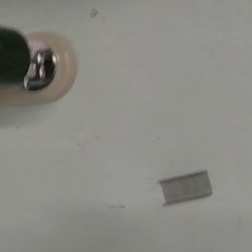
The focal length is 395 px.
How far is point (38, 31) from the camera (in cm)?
21.7
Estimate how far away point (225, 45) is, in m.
0.19
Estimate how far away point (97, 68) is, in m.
0.21
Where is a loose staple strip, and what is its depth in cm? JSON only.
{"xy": [186, 187], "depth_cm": 21.2}
